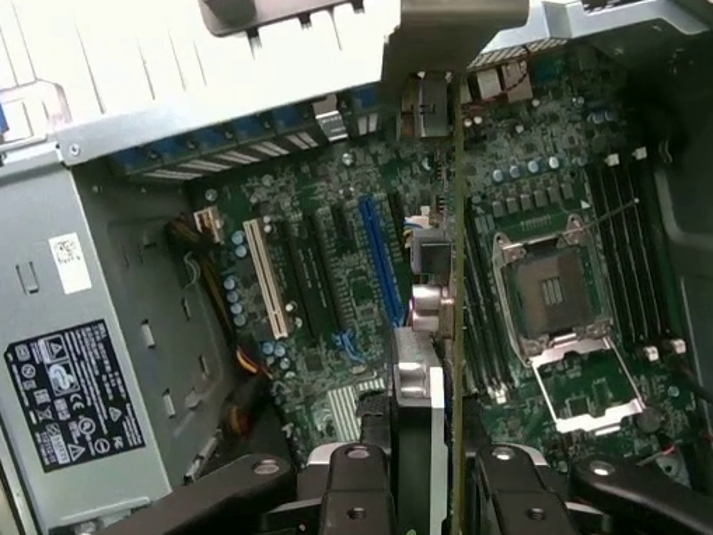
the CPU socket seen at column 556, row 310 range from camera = 0.400 metres
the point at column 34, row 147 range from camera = 0.251 metres
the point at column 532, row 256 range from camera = 0.395 metres
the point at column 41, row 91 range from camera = 0.274 metres
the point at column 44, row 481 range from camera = 0.271 metres
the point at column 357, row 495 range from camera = 0.091 metres
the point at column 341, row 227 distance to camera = 0.390 metres
